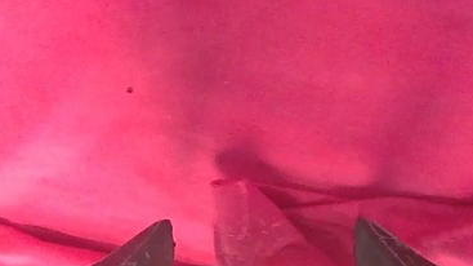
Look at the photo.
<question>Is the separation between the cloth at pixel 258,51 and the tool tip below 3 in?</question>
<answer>yes</answer>
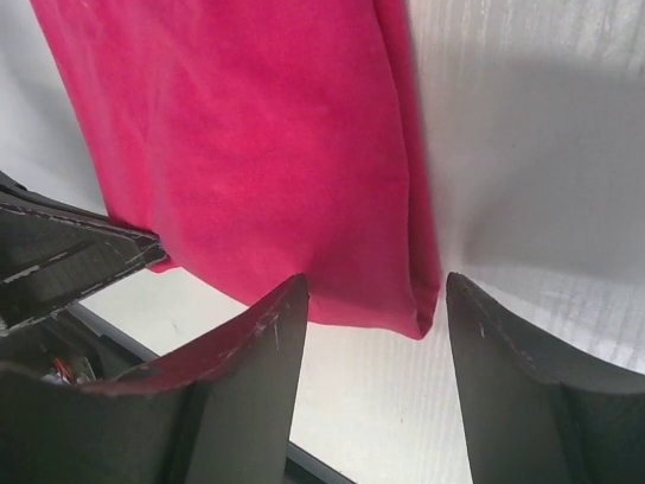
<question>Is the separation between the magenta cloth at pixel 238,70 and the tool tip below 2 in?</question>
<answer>no</answer>
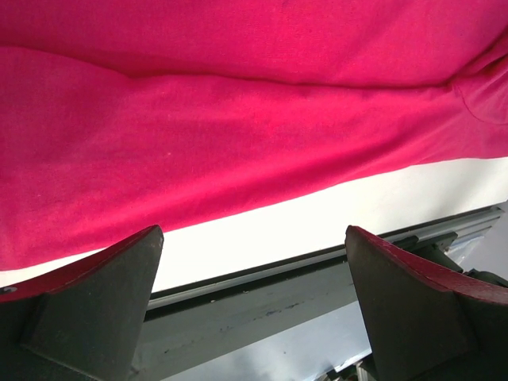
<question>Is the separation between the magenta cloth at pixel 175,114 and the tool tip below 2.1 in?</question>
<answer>no</answer>
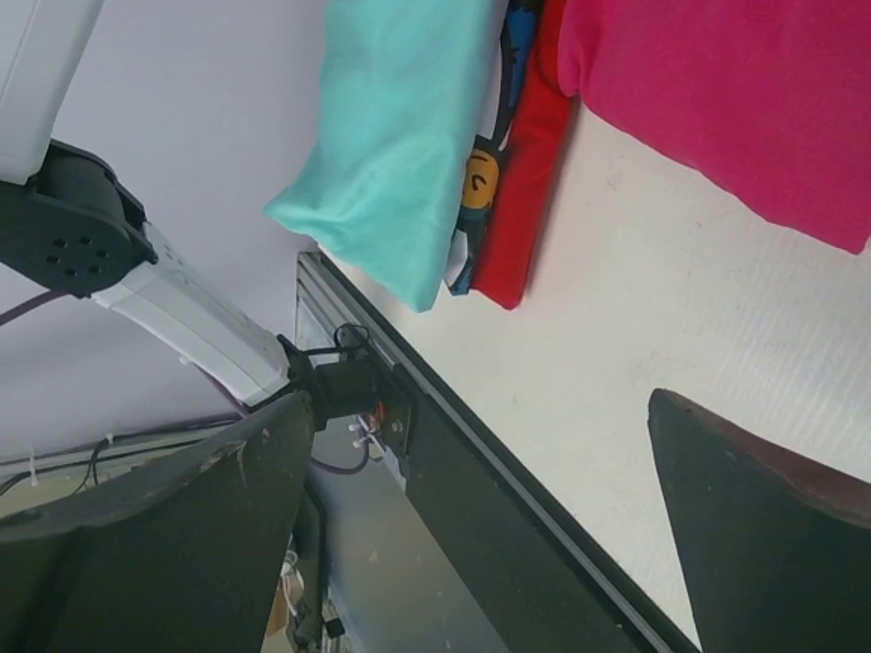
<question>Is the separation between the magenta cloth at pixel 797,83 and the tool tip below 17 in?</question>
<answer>yes</answer>
